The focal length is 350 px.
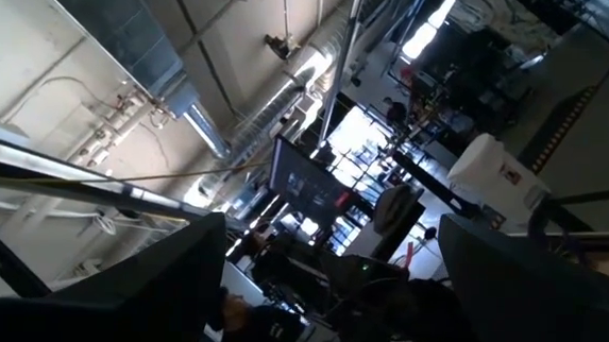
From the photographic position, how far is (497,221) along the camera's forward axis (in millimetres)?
2847

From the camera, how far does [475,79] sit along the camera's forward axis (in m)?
4.703

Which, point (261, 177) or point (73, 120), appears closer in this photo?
point (73, 120)

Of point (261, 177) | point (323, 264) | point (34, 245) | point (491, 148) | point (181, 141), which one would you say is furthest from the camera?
point (261, 177)

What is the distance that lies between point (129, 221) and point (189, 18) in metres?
2.564

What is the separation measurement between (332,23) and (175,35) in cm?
254.4

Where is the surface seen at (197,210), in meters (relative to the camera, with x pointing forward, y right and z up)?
(4.017, -1.249, -0.463)

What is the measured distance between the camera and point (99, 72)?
260.7cm

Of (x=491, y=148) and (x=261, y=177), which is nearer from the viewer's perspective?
(x=491, y=148)

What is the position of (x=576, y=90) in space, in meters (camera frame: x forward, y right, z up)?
(3.358, 2.673, 0.789)

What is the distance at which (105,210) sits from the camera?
386.9 centimetres

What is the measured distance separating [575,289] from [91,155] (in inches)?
122.46

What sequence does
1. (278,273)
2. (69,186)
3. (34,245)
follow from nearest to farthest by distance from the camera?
(278,273), (69,186), (34,245)

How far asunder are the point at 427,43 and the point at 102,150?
4477mm

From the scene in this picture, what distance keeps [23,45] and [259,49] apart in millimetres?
2598

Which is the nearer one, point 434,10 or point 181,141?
point 181,141

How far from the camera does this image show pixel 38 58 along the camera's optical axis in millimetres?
2193

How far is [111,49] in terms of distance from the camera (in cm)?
196.7

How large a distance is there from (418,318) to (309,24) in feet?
16.013

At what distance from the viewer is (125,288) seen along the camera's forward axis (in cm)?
6.1

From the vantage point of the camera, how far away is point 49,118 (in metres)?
2.510

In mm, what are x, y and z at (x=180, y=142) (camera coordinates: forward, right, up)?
(4166, -1505, 341)

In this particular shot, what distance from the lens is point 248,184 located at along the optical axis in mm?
5348
